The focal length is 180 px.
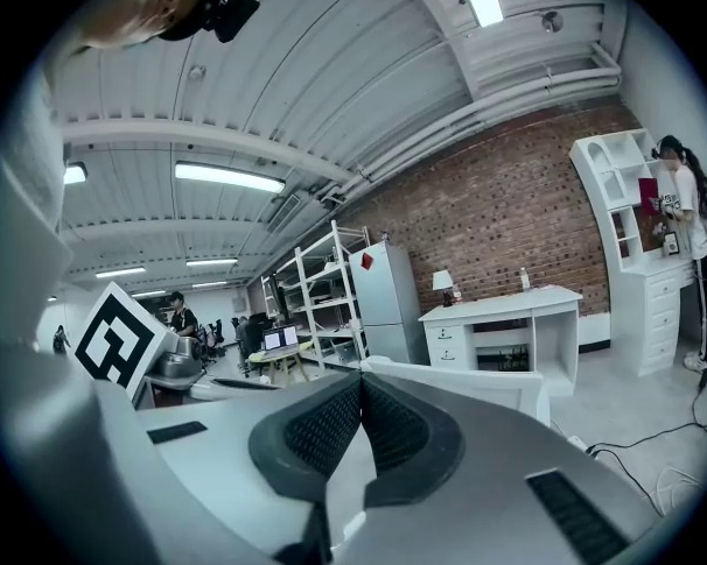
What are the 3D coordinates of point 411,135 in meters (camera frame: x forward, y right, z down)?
(1.830, 0.728, -1.917)

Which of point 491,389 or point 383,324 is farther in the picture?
point 383,324

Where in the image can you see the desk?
(510, 319)

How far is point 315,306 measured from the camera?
2506mm

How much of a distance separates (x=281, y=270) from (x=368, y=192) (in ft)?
6.972

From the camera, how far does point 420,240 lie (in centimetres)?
204.9

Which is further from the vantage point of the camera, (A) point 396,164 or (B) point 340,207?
(B) point 340,207

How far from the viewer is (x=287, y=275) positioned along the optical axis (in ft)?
12.218

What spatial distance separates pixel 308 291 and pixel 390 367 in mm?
2469

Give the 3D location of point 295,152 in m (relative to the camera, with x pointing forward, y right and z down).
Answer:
(1.794, -0.704, -1.570)

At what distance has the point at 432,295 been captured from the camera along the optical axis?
2018mm

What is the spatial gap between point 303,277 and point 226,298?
4206mm

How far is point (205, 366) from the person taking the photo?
145.09 inches

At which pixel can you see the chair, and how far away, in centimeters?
[475, 389], 28.4 centimeters

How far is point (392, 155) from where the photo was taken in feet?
5.707

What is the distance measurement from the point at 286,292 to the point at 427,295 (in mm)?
3002

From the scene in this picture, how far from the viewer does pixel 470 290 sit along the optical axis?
169.0 cm

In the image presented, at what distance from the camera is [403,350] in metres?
1.676

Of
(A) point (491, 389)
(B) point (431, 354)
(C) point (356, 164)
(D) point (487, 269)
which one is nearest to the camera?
(A) point (491, 389)
